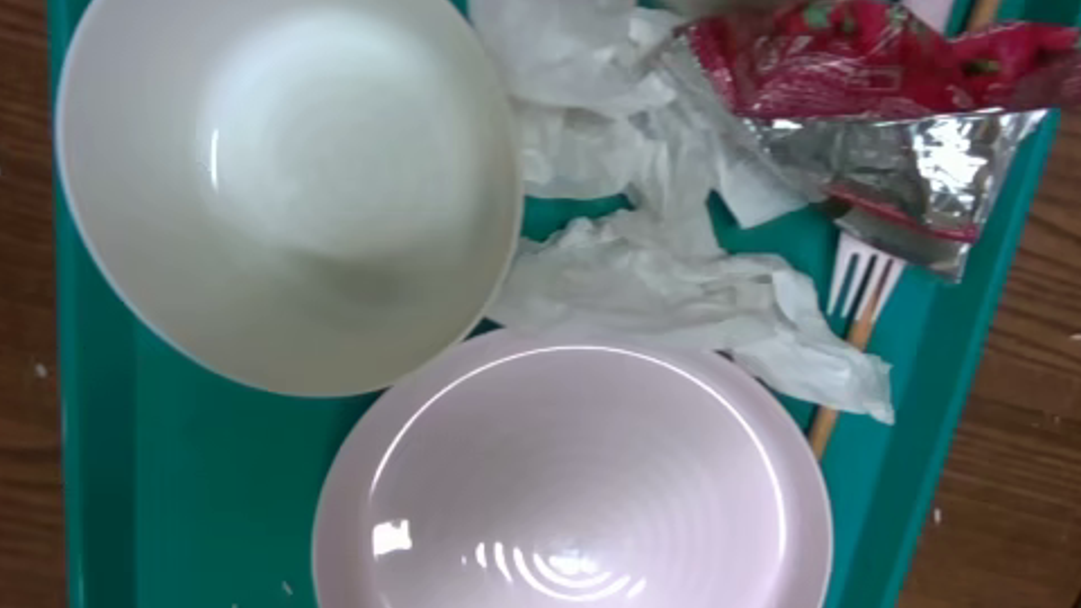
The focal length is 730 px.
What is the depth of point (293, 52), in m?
0.22
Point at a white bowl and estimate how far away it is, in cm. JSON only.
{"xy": [291, 152], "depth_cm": 22.7}
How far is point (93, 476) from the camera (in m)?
0.25
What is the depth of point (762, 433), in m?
0.27
